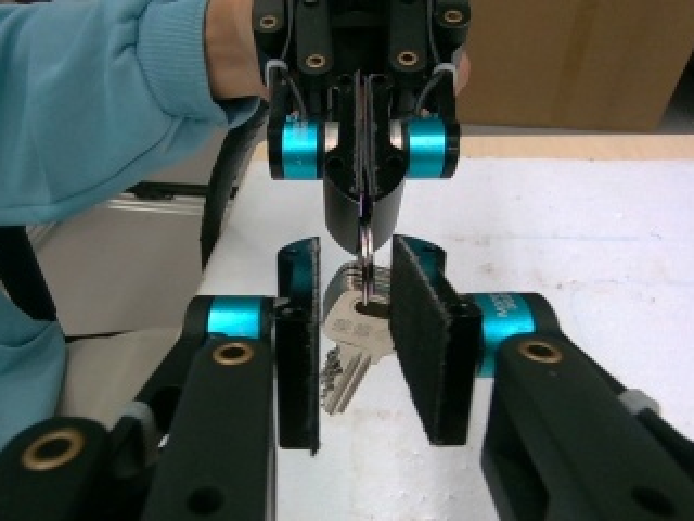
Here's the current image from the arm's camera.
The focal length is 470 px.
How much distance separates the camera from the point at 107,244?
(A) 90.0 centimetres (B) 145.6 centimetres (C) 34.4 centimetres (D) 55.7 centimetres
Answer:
B
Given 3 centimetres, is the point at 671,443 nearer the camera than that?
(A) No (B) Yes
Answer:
A
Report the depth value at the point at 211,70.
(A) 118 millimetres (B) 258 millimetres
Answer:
B
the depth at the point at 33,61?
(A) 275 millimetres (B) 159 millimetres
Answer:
A
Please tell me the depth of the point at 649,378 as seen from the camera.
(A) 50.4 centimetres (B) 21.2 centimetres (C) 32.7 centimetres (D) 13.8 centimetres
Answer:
C
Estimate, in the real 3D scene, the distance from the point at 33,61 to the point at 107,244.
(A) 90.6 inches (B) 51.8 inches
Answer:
B
